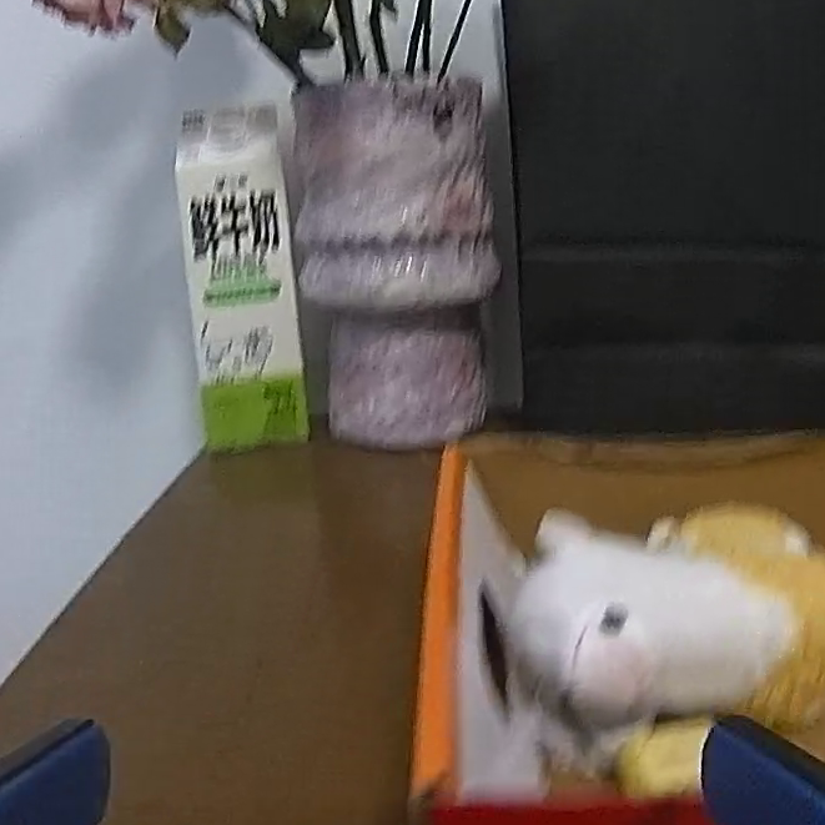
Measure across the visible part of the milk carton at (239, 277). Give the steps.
Real size ≈ 7.1 cm
Edges: (189, 283), (293, 272)
Apparent size = √((293 - 189)² + (283 - 272)²) = 105 px
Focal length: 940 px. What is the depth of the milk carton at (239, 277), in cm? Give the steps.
Distance from the camera = focal length · real size / apparent size = 940 · 7.1 / 105 = 63.6 cm
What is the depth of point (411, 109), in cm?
53.3
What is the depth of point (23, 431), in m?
0.775
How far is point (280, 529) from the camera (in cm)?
51.0
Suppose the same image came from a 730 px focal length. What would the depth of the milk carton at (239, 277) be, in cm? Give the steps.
Distance from the camera = focal length · real size / apparent size = 730 · 7.1 / 105 = 49.4 cm
